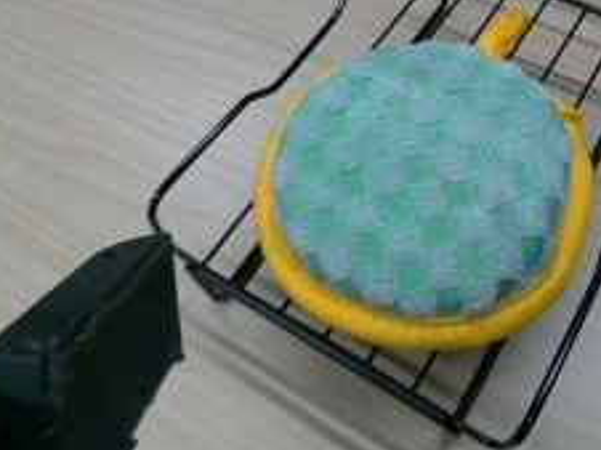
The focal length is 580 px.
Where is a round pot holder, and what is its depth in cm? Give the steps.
Pixel: (421, 201)
Edge pixels: (261, 246), (585, 151)
Apparent size = sqrt((585 - 261)^2 + (246 - 151)^2) = 338 px
Actual size: about 11.9 cm
Distance = focal length * actual size / apparent size = 580 * 11.9 / 338 = 20.4 cm
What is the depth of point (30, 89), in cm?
30.4
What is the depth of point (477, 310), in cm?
17.7
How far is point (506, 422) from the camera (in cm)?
21.8
